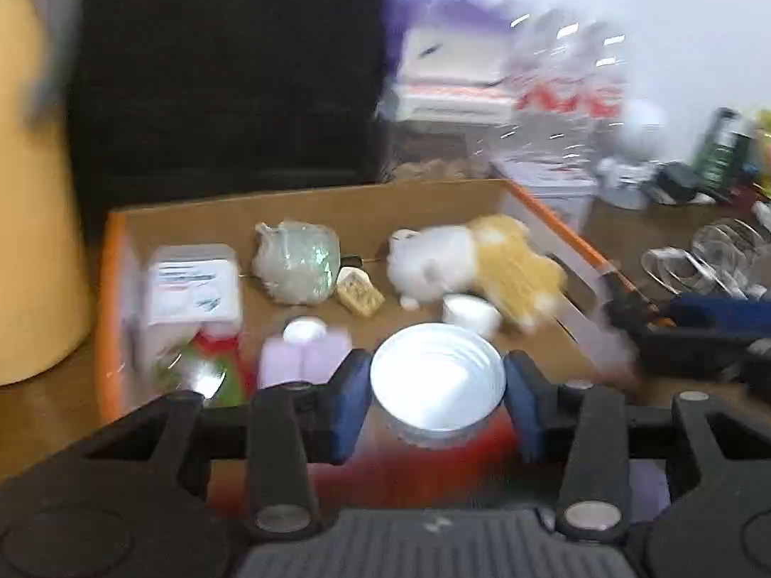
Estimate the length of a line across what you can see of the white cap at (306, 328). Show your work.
True span ≈ 2.7 cm
Edges: (282, 337), (324, 323)
Apparent span = √((324 - 282)² + (337 - 323)²) = 44 px
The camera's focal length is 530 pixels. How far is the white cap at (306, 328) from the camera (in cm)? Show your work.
Distance from the camera = focal length · true span / apparent span = 530 · 2.7 / 44 = 32.5 cm
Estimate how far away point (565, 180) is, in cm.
50.8
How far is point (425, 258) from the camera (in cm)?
38.2
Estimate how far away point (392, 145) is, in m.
0.434
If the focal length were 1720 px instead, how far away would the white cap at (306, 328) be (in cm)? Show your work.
Distance from the camera = focal length · true span / apparent span = 1720 · 2.7 / 44 = 105.5 cm
